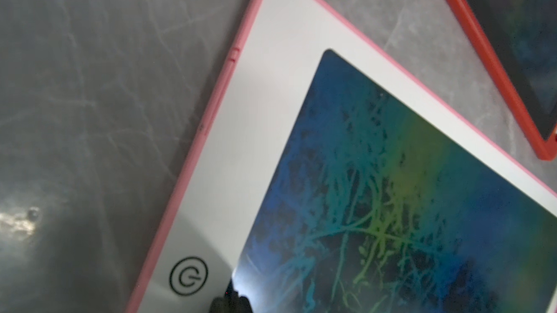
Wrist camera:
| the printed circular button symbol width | 1.2 cm |
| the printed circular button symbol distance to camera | 8.8 cm |
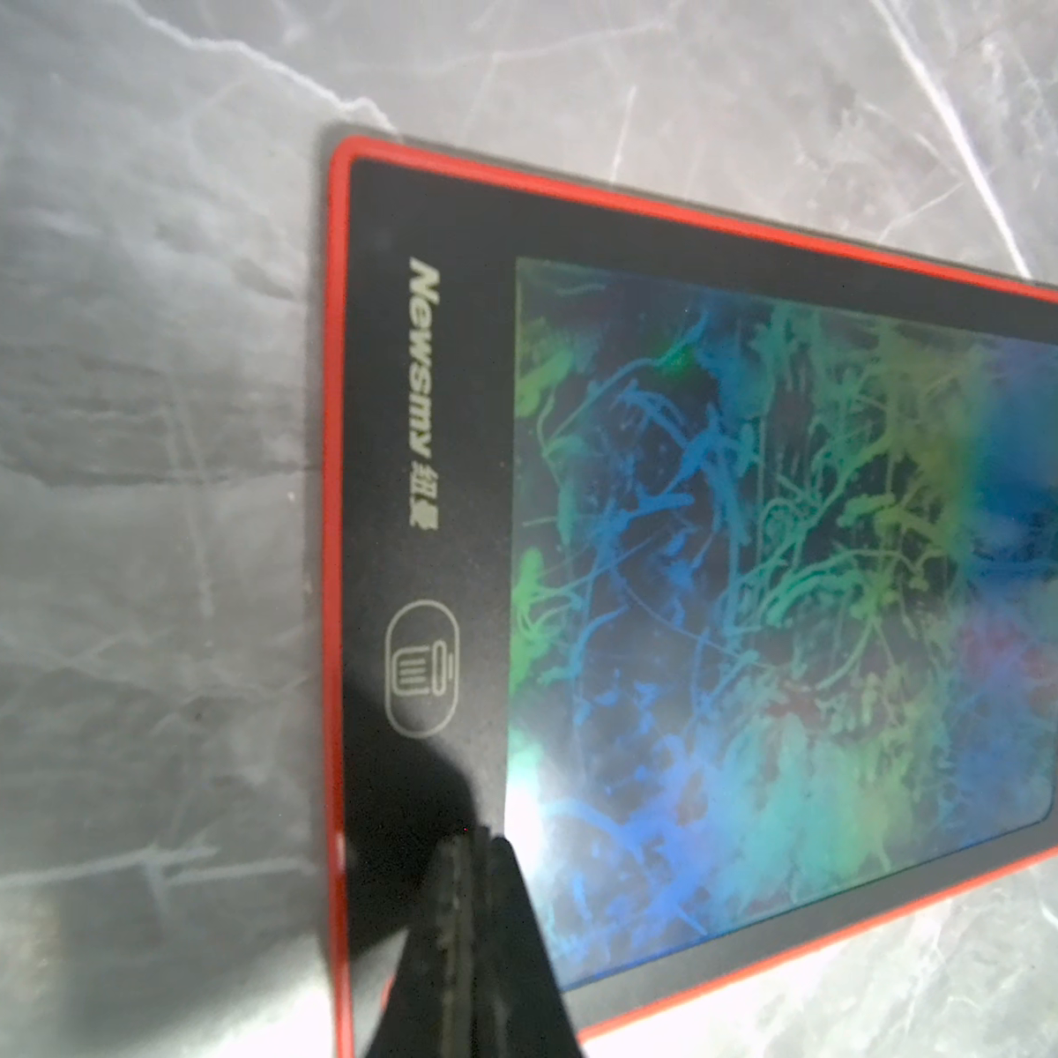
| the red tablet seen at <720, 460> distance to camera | 11.2 cm |
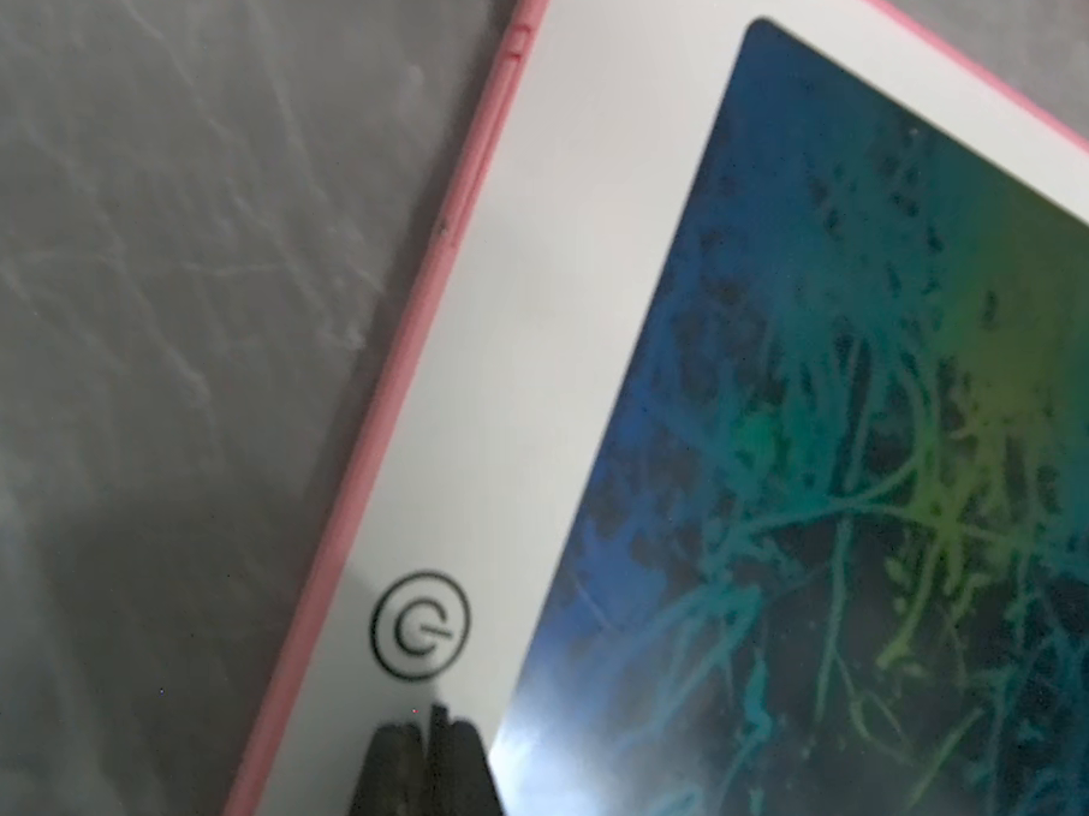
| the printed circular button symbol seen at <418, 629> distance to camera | 9.8 cm |
